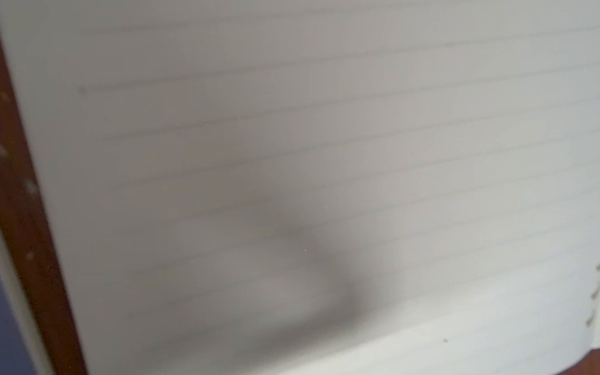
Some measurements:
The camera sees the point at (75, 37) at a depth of 7.1 centimetres.
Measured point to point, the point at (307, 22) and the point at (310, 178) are 2.9 centimetres apart.
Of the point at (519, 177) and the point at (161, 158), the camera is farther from the point at (519, 177).
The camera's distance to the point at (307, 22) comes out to 8.6 centimetres.
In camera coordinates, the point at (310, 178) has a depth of 9.7 centimetres.
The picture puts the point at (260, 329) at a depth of 10.4 centimetres.
